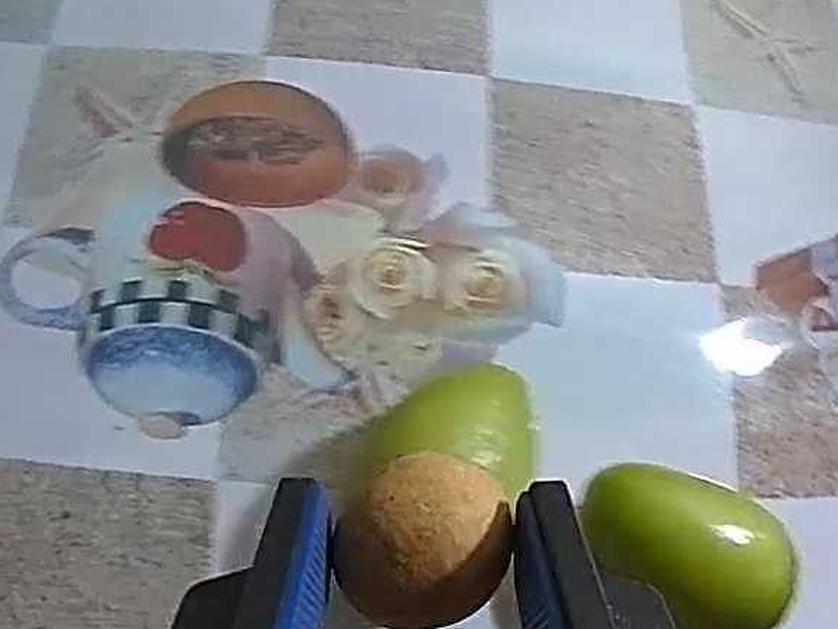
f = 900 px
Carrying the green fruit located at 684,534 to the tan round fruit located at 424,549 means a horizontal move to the left in the frame.
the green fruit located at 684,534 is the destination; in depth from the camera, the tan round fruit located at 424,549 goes farther
